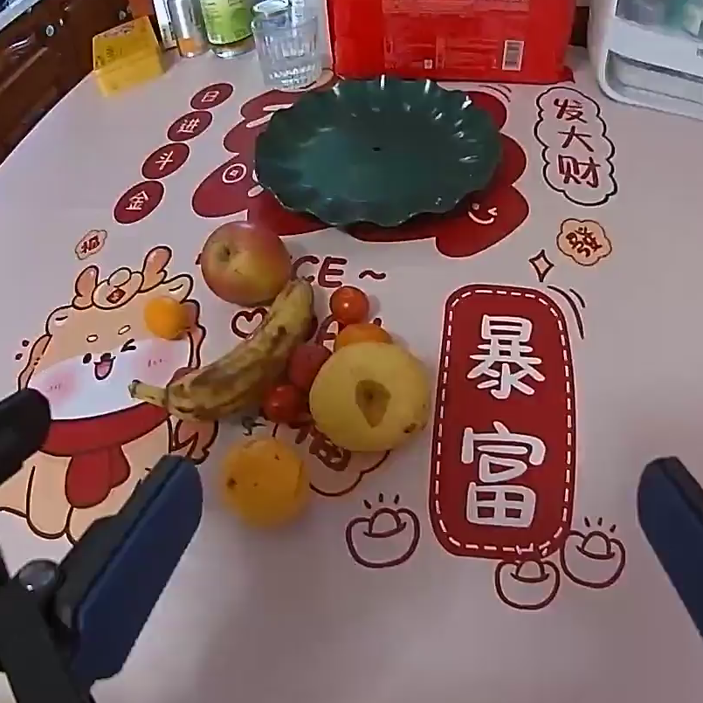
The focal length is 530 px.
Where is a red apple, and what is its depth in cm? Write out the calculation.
Location: (245, 261)
Endpoints: (233, 304), (259, 226)
Size in pixels = sqrt((259 - 233)^2 + (304 - 226)^2) = 82 px
True size ≈ 6.1 cm
Distance = focal length * true size / size in pixels = 530 * 6.1 / 82 = 39.4 cm
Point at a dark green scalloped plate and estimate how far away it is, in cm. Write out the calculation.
Location: (379, 154)
Endpoints: (254, 154), (501, 149)
Size in pixels = sqrt((501 - 254)^2 + (154 - 149)^2) = 247 px
True size ≈ 23.8 cm
Distance = focal length * true size / size in pixels = 530 * 23.8 / 247 = 51.1 cm
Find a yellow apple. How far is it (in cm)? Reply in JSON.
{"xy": [370, 396], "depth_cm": 30.4}
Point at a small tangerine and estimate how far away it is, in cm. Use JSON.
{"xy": [167, 315], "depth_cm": 37.2}
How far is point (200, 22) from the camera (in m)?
0.65
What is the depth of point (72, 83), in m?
1.40
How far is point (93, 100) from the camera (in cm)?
62.9
